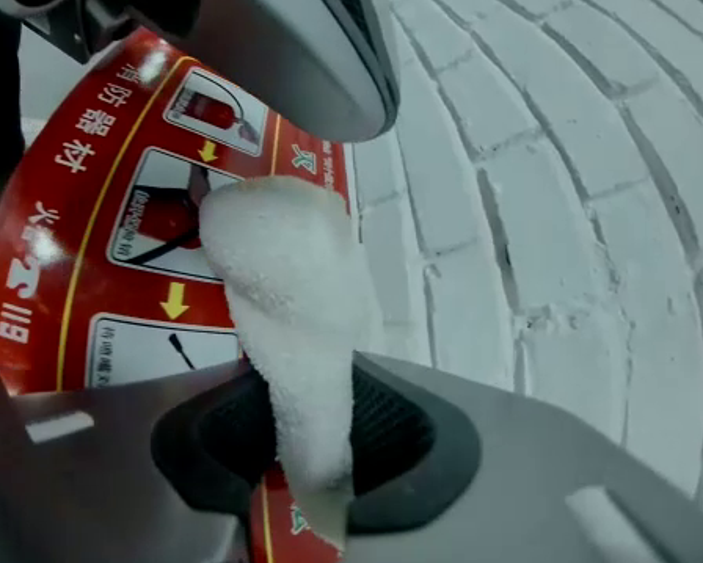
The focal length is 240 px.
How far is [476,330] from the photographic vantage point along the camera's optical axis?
158mm

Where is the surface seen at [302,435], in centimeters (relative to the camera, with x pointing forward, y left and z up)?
(8.5, 1.7, -6.0)

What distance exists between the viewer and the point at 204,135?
100 millimetres

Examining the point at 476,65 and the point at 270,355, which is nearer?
the point at 270,355

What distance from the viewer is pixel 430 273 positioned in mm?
187

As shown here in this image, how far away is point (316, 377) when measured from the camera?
8.9 centimetres

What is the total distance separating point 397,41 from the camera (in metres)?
0.234

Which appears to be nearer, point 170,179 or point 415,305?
point 170,179

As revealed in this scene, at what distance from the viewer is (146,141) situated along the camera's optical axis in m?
0.078

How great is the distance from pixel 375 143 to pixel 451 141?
0.313 feet

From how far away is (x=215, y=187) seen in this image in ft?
0.334

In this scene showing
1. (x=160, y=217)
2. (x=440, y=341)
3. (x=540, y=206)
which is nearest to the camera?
(x=160, y=217)

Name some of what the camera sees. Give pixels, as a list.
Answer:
- cloth (286, 298)

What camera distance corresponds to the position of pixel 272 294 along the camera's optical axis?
82 mm

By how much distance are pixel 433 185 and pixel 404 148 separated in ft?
0.202

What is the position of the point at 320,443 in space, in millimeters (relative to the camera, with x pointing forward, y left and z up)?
(85, 10, -63)

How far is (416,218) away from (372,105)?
15.6 centimetres

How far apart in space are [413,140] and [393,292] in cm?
15.2
